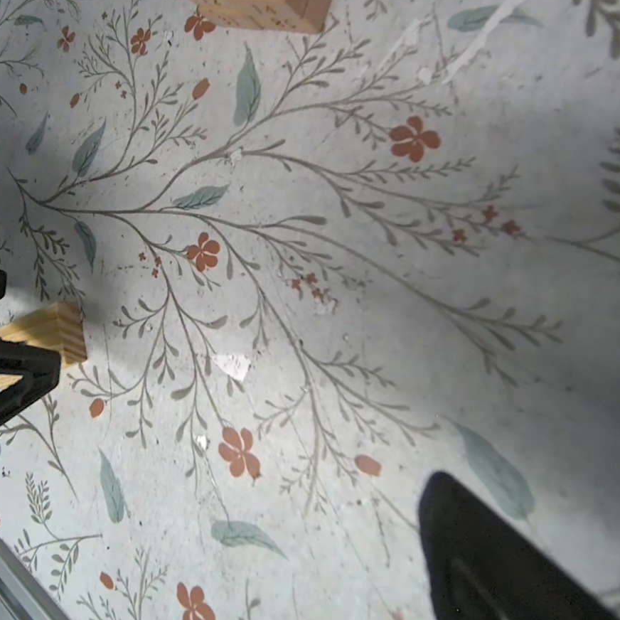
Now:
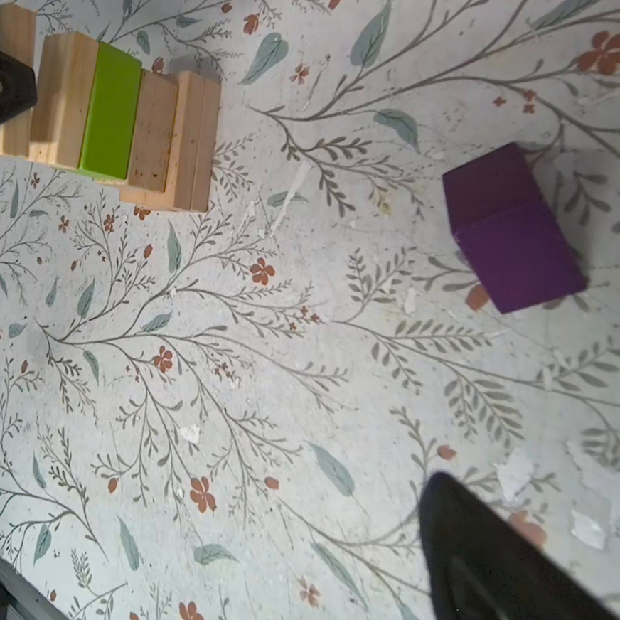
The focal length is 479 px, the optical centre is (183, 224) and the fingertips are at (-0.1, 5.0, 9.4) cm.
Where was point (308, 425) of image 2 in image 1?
[458, 396]
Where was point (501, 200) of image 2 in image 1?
out of view
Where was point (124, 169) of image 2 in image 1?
out of view
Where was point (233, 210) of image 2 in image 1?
[374, 34]
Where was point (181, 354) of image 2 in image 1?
[236, 249]
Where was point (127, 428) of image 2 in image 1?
[130, 338]
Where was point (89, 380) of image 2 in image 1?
[80, 263]
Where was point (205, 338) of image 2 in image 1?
[282, 231]
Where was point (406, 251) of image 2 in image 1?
out of view
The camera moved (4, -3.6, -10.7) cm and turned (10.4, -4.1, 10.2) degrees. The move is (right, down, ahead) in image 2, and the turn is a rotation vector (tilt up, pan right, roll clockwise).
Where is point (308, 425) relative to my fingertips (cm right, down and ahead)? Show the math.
Same point in image 1: (458, 396)
Lens distortion: small
With the camera's turn undone = (458, 396) rotated by (-10.4, 4.1, -10.2) degrees = (569, 450)
Parallax in x = 569 - 308 = 261 px
Pixels from centre = 569 - 183 = 386 px
Depth = (focal length * move right - pixels from centre * move ahead) / parallax = (479 * 4 - 386 * (-10.7)) / 261 = (1916 - (-4130.2)) / 261 = 6046.2 / 261 = 23.2 cm
Right of the camera ≈ 6.1 cm
Down from the camera ≈ 9.1 cm
From the fingertips = (right, down, depth) - fingertips = (6.1, 9.1, 23.2) - (-0.1, 5.0, 9.4) = (6.2, 4.1, 13.8) cm
Would the fingertips close on that exact spot? no
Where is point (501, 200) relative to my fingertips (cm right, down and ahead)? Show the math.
Same point in image 1: out of view, so can't triangulate
Depth ≈ 16.9 cm
Right of the camera = (x - centre x) * depth / focal length = (501 - 183) * 16.9 / 479 = 11.2 cm
Down from the camera = (y - centre y) * depth / focal length = (200 - 224) * 16.9 / 479 = -0.8 cm
From the fingertips = (right, down, depth) - fingertips = (11.2, -0.8, 16.9) - (-0.1, 5.0, 9.4) = (11.3, -5.8, 7.5) cm
Would the fingertips close on that exact spot? no
